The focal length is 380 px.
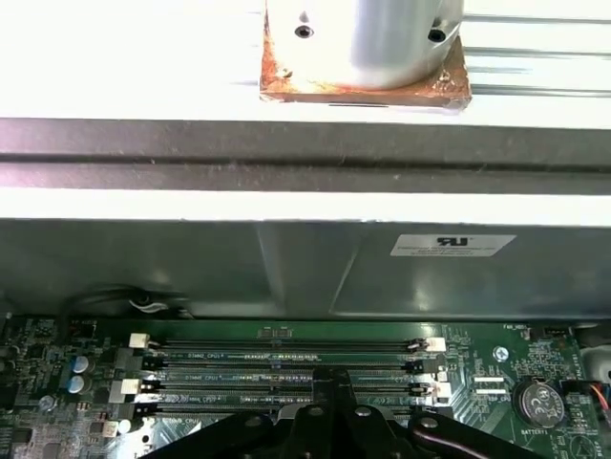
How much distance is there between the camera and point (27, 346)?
19.3 cm

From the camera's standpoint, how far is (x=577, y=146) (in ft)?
0.213

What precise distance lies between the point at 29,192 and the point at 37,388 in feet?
0.569

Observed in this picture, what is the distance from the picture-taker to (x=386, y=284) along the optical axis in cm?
14.3

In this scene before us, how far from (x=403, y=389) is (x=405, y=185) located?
15.3 cm

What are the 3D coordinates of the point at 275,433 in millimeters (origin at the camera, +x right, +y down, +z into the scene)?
(-8, 55, 104)

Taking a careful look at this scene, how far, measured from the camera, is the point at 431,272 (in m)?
0.129

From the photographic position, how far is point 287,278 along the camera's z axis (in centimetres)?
14.1

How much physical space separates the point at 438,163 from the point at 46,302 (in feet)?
0.629

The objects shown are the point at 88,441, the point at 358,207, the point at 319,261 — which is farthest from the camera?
the point at 88,441

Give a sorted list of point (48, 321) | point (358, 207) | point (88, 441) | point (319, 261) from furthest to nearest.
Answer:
point (48, 321), point (88, 441), point (319, 261), point (358, 207)

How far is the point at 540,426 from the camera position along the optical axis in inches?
7.09

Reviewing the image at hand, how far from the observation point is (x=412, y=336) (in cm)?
19.8

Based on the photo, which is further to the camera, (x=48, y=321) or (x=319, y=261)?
(x=48, y=321)

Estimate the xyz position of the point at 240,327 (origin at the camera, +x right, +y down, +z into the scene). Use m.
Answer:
(-0.034, 0.049, 0.199)

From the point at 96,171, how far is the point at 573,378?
0.766 feet

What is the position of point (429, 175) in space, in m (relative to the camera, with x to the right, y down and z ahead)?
(0.021, -0.010, 0.064)

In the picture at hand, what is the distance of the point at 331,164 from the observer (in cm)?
6.4

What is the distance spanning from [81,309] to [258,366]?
0.311 ft

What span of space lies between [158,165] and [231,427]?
0.073 m

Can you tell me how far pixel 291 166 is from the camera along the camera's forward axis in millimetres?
64

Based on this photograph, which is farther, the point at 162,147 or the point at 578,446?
the point at 578,446
